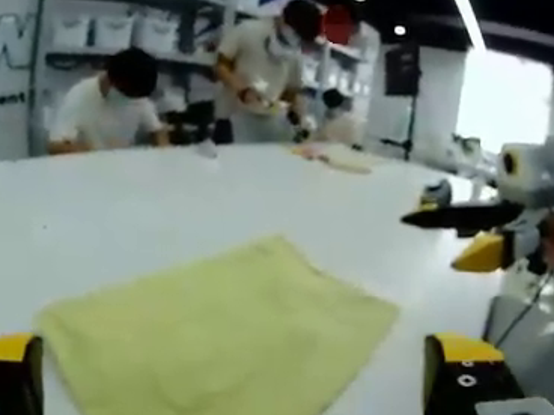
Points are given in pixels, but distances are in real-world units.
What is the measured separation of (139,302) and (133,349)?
0.064 m

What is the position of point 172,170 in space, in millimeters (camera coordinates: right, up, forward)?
(-233, 83, 686)

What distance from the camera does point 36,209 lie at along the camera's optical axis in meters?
0.439

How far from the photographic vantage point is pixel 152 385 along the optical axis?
8.25 inches

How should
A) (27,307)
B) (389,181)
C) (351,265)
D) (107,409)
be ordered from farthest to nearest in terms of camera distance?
(389,181) > (351,265) > (27,307) > (107,409)

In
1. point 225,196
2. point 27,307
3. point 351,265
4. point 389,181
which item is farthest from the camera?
point 389,181

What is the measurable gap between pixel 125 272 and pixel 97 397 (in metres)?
0.171

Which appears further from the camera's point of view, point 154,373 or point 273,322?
point 273,322

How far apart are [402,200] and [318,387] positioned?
517 mm

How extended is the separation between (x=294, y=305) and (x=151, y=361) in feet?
0.515

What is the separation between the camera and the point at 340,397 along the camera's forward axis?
225mm

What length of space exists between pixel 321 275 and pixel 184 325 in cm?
17.7

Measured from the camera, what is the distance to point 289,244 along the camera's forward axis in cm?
44.4

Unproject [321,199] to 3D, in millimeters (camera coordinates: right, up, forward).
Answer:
(86, 16, 618)

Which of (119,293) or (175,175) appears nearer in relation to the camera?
(119,293)

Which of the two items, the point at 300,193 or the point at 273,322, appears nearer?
the point at 273,322

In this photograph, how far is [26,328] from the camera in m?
0.221

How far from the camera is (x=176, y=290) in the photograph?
1.060 feet

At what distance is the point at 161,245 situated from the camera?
401mm

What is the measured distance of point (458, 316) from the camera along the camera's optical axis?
12.85 inches

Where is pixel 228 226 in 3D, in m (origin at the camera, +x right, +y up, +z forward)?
(-0.073, -0.028, 0.474)

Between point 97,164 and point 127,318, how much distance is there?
0.546m

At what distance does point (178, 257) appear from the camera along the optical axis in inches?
15.00
